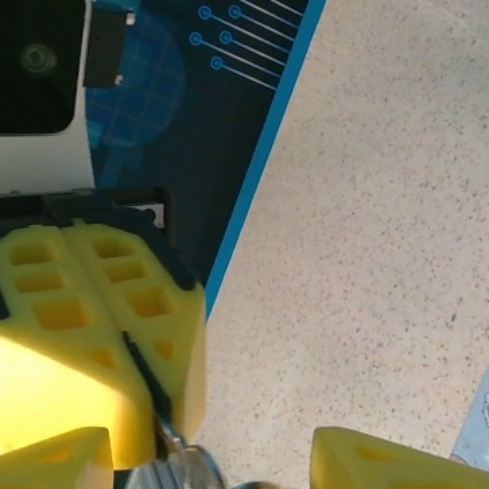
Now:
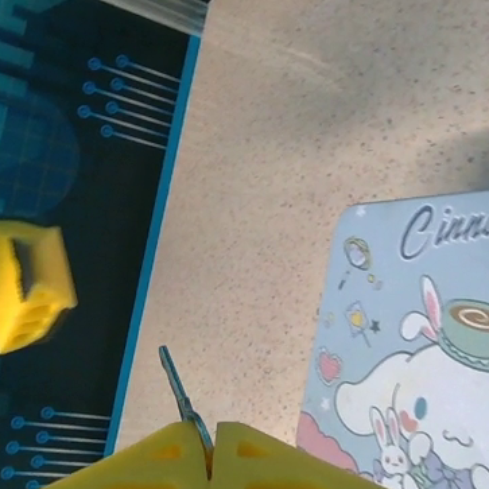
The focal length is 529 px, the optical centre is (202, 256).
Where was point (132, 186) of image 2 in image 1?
[235, 126]
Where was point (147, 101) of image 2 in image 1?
[264, 35]
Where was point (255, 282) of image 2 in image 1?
[373, 263]
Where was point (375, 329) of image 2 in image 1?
out of view
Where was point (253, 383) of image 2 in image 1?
[356, 372]
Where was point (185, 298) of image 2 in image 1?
[282, 259]
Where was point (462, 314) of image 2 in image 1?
out of view
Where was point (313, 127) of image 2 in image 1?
[479, 100]
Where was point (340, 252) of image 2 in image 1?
out of view
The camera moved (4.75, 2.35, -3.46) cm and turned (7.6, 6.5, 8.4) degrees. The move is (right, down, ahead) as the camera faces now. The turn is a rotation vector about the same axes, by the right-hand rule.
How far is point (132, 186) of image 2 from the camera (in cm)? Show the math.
In image 1: (235, 126)
Lens distortion: small
Without the rotation = (235, 126) rotated by (-7.6, -6.5, -8.4) degrees = (161, 199)
Disparity in x = 161 - 132 = 29 px
Pixels from centre = 161 - 202 = -41 px
Depth = (focal length · move right - pixels from centre · move ahead) / disparity = (529 · 4.75 - (-41) · (-3.46)) / 29 = (2512.75 - 141.86) / 29 = 2370.89 / 29 = 81.8 cm
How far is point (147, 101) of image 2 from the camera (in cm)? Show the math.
In image 1: (264, 35)
Lens distortion: small
Without the rotation = (264, 35) rotated by (-7.6, -6.5, -8.4) degrees = (176, 112)
Disparity in x = 176 - 147 = 29 px
Pixels from centre = 176 - 202 = -26 px
Depth = (focal length · move right - pixels from centre · move ahead) / disparity = (529 · 4.75 - (-26) · (-3.46)) / 29 = (2512.75 - 89.96) / 29 = 2422.79 / 29 = 83.5 cm
